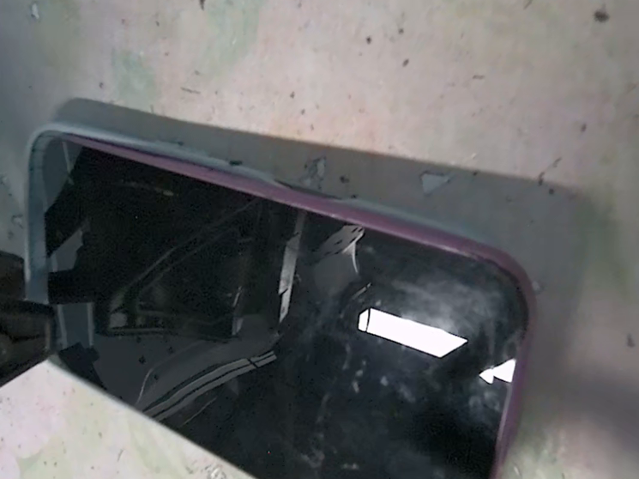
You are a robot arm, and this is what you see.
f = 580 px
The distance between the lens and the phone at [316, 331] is 13.6cm.
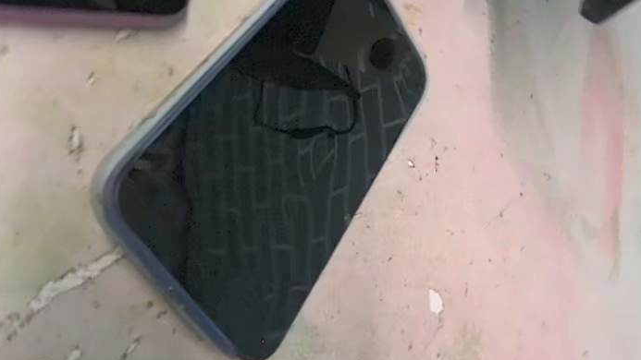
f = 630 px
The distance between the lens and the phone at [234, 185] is 20.2cm.
